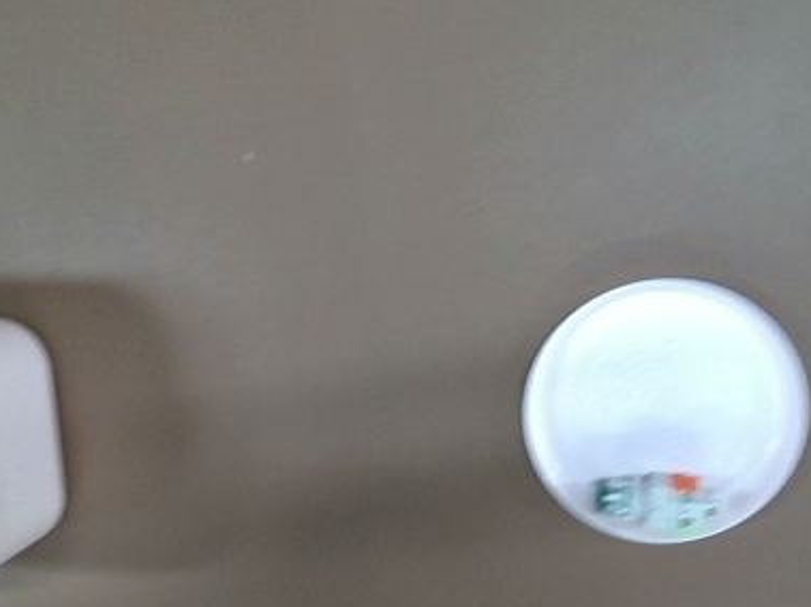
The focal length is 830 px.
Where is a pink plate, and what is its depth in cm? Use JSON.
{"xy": [666, 409], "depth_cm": 58.0}
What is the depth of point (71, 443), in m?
0.717
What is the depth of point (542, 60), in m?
0.557
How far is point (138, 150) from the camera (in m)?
0.646
